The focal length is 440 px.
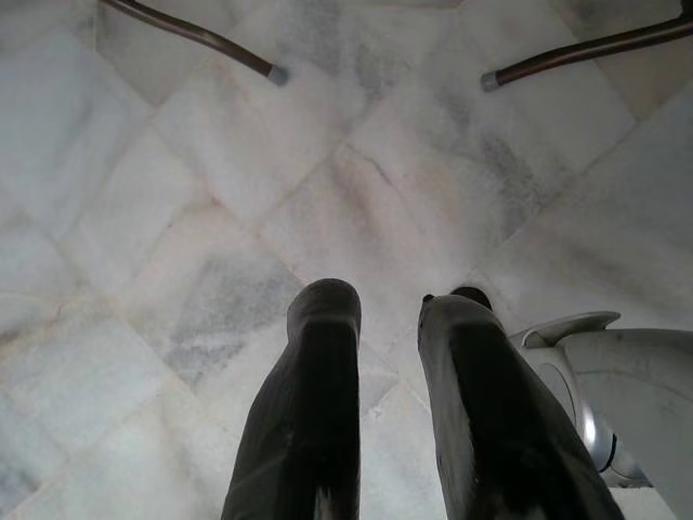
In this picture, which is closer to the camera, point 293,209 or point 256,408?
point 256,408

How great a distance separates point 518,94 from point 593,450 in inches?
20.13

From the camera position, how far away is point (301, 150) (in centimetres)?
67.5

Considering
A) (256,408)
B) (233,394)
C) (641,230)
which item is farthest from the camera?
(233,394)

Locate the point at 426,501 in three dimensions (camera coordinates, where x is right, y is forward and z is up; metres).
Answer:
(0.111, 0.621, -0.344)

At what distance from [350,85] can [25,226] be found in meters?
0.60

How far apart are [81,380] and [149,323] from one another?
0.15 metres

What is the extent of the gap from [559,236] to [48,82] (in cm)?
88.2

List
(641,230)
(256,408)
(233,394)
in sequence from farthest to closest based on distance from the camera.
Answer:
(233,394)
(641,230)
(256,408)

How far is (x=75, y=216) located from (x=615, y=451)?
0.80 meters

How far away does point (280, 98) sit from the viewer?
68.4cm

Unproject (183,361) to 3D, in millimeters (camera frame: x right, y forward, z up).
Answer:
(-257, 686, -160)

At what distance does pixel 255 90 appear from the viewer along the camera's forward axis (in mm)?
690

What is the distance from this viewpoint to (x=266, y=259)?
674 mm

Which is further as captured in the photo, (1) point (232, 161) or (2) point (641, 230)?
(1) point (232, 161)

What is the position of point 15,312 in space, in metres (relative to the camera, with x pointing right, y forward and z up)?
(-0.561, 0.738, -0.090)

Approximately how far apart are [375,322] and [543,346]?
31.7 cm

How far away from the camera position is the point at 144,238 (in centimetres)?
70.9

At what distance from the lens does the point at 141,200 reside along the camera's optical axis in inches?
28.10

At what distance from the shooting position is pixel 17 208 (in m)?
0.75

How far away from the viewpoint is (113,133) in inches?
28.79

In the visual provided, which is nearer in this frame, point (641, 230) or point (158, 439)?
point (641, 230)

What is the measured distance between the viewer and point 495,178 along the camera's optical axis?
2.074 feet
